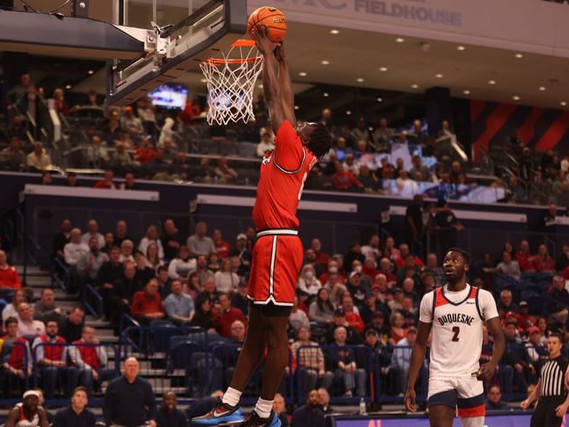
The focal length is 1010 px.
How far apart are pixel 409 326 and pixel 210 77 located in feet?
34.2

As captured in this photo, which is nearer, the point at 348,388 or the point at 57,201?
the point at 348,388

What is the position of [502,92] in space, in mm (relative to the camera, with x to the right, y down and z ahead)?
(7265, -4041, 33959)

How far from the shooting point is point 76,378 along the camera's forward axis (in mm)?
15034

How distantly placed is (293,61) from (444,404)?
2122cm

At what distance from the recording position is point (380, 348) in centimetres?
1701

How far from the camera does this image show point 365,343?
57.3 feet

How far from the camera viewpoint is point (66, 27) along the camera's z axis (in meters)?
9.20

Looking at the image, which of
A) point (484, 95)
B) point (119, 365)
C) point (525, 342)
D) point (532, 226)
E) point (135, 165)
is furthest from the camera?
point (484, 95)

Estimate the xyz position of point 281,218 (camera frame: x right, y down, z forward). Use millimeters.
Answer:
(-23, 36, 7560)

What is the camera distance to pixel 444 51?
1127 inches

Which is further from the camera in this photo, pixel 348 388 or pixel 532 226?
pixel 532 226

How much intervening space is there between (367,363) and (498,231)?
415 inches

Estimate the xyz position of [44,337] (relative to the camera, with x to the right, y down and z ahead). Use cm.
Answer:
(-364, 188, 1529)

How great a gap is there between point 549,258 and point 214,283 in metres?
11.4

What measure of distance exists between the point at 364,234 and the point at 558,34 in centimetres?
911

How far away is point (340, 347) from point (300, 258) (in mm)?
9181

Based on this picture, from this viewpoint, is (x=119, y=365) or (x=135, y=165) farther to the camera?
(x=135, y=165)

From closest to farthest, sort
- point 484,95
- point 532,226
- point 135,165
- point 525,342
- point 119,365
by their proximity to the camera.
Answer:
point 119,365 < point 525,342 < point 135,165 < point 532,226 < point 484,95

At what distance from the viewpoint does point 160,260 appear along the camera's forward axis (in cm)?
2028

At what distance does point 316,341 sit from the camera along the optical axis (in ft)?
58.2

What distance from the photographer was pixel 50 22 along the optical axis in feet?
30.0

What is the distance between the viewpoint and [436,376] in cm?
975
